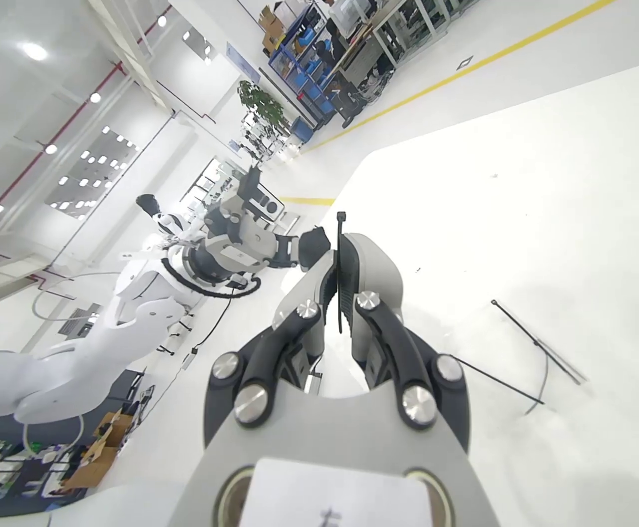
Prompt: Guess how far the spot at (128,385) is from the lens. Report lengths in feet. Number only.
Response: 13

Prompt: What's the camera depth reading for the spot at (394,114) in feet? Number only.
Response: 9

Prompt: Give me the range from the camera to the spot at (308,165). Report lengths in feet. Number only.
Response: 13

